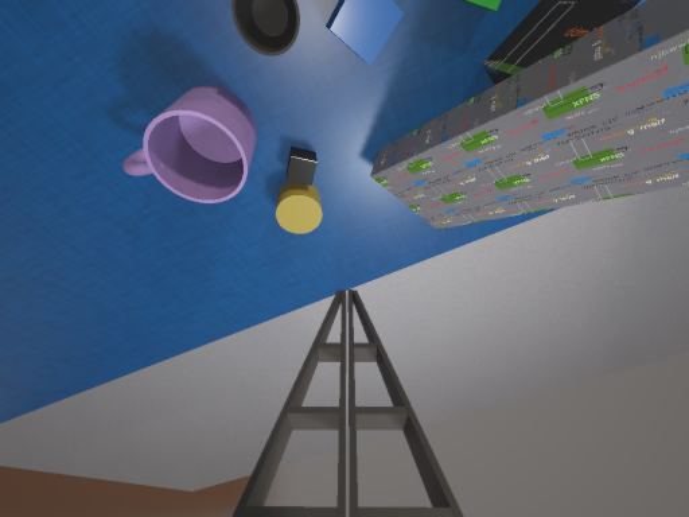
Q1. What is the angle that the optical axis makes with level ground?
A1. 47°

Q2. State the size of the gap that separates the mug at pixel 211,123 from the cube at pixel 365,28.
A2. 9.7 centimetres

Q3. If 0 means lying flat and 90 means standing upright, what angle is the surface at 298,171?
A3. 0°

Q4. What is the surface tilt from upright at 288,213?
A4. 90°

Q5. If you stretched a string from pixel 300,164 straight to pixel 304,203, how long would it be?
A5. 4.2 centimetres

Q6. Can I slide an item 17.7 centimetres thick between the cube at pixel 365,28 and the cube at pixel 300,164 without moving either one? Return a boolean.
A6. false

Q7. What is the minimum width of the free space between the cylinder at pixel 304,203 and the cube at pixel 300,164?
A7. 0.9 centimetres

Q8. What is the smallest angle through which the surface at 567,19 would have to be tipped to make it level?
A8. 90°

